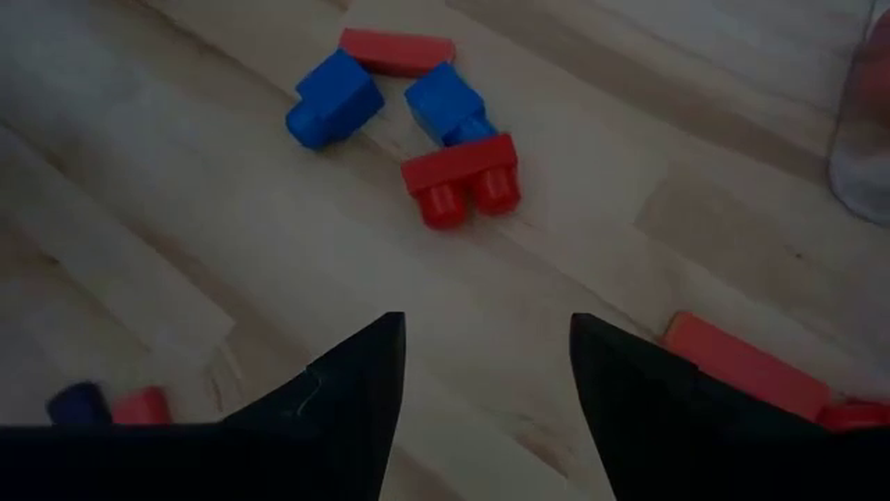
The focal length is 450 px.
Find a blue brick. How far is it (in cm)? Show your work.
Location: (448, 100)
Edges: (423, 74), (473, 141)
Span in pixels = sqrt((473 - 423)**2 + (141 - 74)**2) = 84 px
Physical span ~ 5.1 cm
Distance from the camera = focal length * physical span / span in pixels = 450 * 5.1 / 84 = 27.3 cm
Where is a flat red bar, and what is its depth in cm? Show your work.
Location: (397, 52)
Edges: (343, 49), (453, 60)
Span in pixels = sqrt((453 - 343)**2 + (60 - 49)**2) = 111 px
Physical span ~ 7.4 cm
Distance from the camera = focal length * physical span / span in pixels = 450 * 7.4 / 111 = 30.0 cm
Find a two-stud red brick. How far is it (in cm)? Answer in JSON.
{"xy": [462, 178], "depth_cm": 25.2}
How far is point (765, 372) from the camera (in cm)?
22.5
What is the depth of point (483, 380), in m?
0.256
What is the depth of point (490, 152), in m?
0.250
